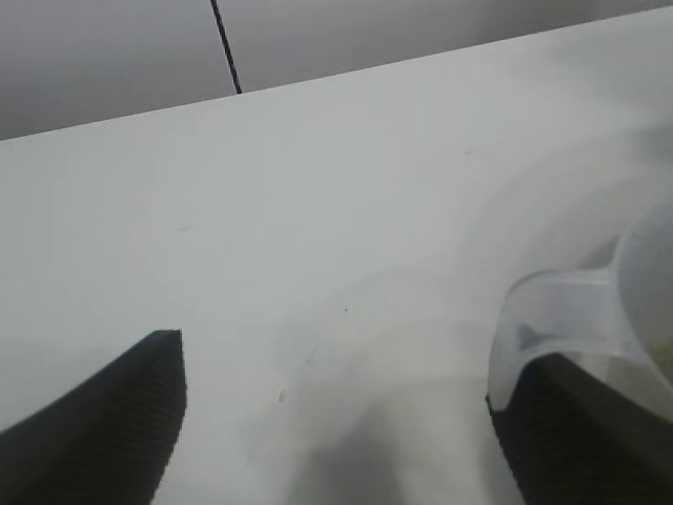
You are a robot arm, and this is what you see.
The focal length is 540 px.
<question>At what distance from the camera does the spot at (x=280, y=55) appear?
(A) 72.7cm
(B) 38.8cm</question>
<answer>B</answer>
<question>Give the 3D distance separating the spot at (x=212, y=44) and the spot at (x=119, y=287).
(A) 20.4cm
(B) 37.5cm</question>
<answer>A</answer>
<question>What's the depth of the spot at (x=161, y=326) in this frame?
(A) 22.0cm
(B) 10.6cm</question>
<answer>A</answer>
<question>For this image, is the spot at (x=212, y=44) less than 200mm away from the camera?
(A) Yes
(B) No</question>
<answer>B</answer>
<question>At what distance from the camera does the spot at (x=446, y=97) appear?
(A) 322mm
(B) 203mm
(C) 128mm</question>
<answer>A</answer>
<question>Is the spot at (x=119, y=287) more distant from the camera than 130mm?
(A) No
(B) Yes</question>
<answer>B</answer>
